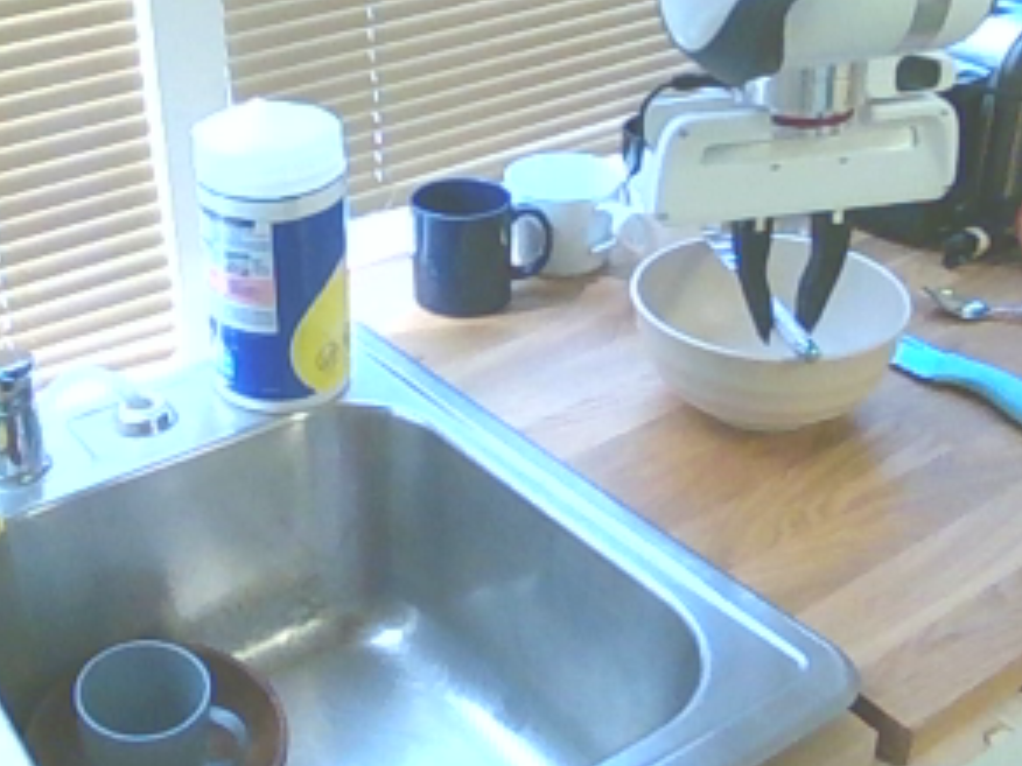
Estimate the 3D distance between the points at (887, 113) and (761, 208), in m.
0.094
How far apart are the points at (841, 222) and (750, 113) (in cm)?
10.7
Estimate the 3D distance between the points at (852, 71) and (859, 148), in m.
0.068
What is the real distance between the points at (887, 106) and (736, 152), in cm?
9.2
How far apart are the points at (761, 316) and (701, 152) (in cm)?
13.2
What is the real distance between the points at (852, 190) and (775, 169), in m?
0.054
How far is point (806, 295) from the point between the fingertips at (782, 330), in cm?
2.9
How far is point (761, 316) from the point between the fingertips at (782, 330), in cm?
2.9
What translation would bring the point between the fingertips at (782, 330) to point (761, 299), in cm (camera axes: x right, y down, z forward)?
-2.2, -2.3, -2.3
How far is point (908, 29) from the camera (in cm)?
71.4
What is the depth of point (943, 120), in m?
0.855
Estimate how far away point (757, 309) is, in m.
0.912
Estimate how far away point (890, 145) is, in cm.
86.5
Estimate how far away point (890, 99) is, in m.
0.843
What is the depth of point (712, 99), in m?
0.858
